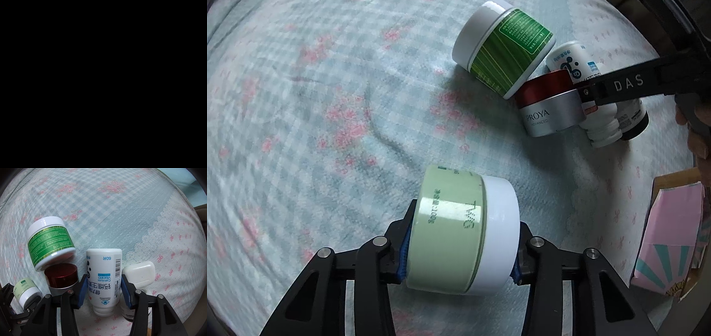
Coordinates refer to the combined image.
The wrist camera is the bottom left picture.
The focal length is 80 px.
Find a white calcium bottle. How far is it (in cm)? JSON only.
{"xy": [104, 279], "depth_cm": 8.5}
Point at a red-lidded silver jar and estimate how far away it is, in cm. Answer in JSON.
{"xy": [61, 277], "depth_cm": 8.0}
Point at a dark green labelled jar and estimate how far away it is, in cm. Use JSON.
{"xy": [49, 241], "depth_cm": 6.8}
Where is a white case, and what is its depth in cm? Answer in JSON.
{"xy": [140, 272], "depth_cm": 11.0}
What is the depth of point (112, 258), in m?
0.085
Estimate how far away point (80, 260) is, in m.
0.125
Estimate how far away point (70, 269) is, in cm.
9.9
